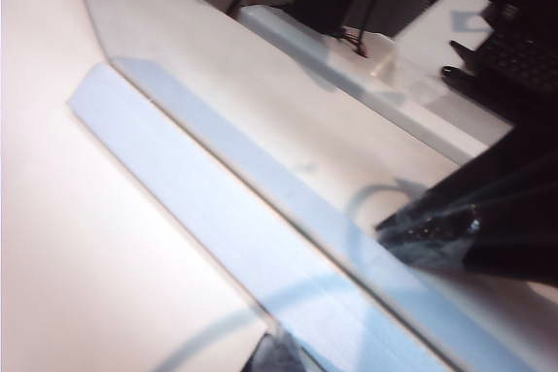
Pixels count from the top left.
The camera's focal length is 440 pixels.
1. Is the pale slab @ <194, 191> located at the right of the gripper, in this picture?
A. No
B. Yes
A
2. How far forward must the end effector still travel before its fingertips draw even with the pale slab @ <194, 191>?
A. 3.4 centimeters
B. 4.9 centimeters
A
